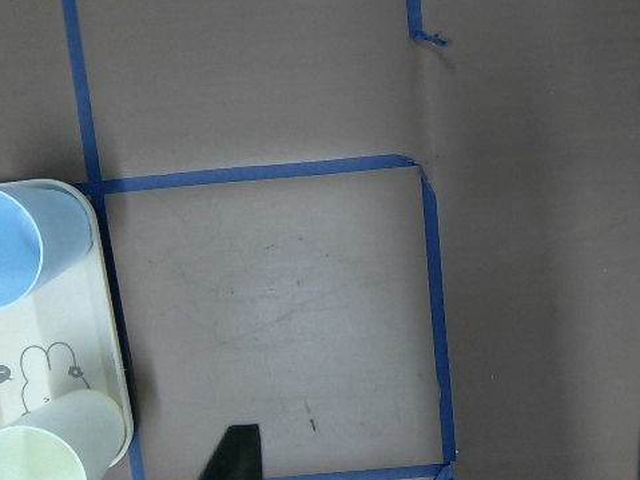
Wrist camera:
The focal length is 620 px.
The up/down offset of the white cup at column 43, row 472 from the tool axis, in the end effector's frame, is 16.1 cm down.
The straight-line distance between the gripper tips and the blue cup at column 4, row 258 is 39.7 cm.
Along the camera's viewing axis, the white cup at column 43, row 472 is 44.6 cm out.
Lining my fingers up with the white cup at column 43, row 472 takes a sideways move of 27.8 cm to the left.
